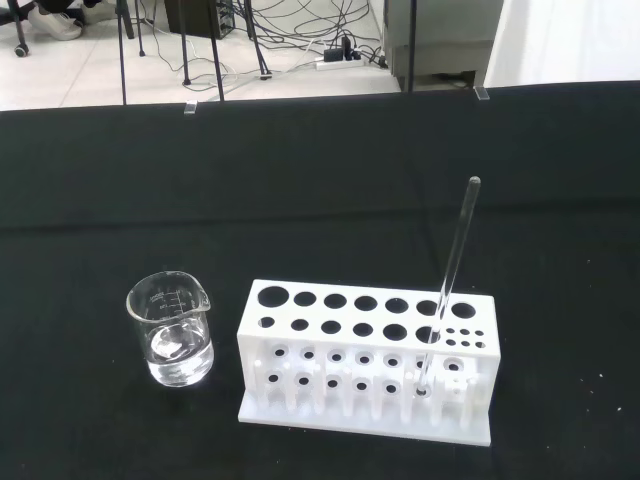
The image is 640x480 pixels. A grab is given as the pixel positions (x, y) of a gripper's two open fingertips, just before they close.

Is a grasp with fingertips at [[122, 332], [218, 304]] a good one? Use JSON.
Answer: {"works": true}

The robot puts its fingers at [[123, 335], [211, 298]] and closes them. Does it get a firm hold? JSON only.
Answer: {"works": true}

